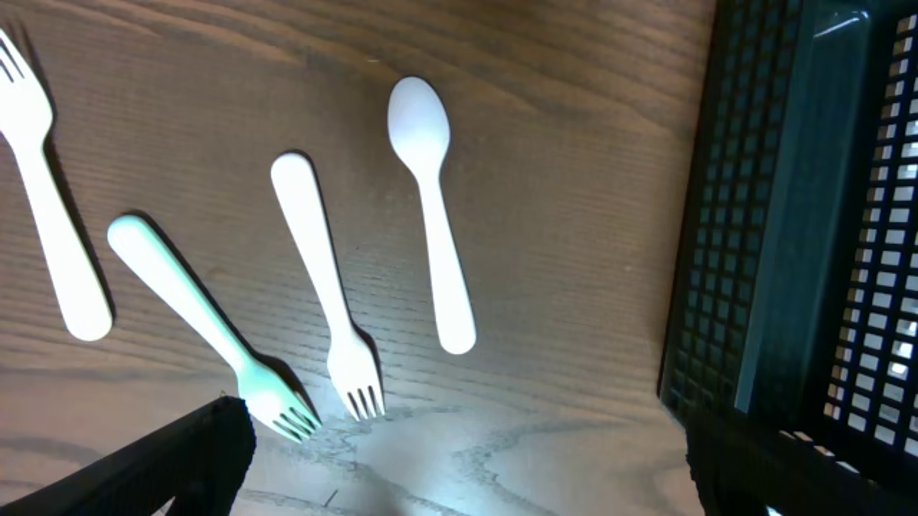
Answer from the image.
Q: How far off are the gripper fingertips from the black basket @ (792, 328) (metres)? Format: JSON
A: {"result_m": 0.297}
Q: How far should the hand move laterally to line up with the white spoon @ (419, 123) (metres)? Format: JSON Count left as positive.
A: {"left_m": 0.024}
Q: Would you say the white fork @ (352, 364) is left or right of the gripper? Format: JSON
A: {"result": "left"}
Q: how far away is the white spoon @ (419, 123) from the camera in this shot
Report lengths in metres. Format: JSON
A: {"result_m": 0.260}
